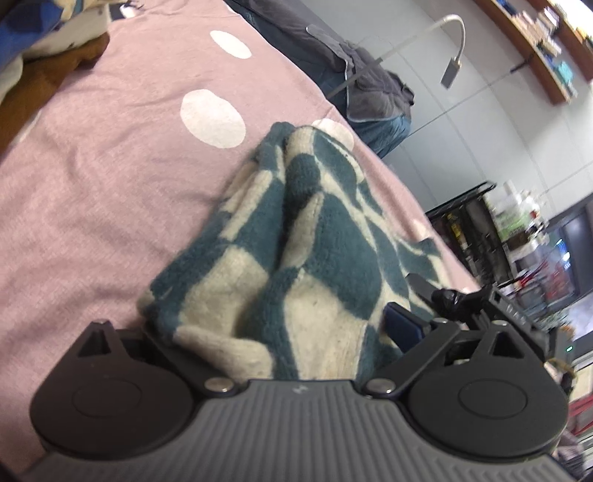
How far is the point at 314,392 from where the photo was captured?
0.061 metres

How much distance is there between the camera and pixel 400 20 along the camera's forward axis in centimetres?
101.0

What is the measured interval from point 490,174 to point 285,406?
142.2cm

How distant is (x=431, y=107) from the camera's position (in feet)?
3.673

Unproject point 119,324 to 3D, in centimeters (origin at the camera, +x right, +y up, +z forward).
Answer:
(-7.7, -3.7, 9.6)

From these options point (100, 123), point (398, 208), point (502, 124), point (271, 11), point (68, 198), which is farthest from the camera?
point (502, 124)

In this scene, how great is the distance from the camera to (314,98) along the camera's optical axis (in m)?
0.376

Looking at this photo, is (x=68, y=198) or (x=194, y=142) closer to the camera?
(x=68, y=198)

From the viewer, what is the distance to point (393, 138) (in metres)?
0.871

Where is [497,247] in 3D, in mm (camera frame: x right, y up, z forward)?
(683, -31, 765)

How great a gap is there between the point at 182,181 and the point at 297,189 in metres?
0.074

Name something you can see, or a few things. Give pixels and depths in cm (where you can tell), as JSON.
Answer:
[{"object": "black rack", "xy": [471, 223], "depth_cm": 79.8}, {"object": "small knit garment", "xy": [319, 237]}, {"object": "dark jacket", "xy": [371, 93], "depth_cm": 68.2}, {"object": "mauve bedspread", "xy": [111, 178], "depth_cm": 12.0}]

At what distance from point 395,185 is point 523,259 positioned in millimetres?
849

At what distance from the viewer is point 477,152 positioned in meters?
1.074

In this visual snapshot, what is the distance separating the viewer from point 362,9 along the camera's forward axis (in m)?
1.074

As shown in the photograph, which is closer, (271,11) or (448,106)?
(271,11)

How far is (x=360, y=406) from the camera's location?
55 mm

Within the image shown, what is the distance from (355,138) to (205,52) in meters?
0.243
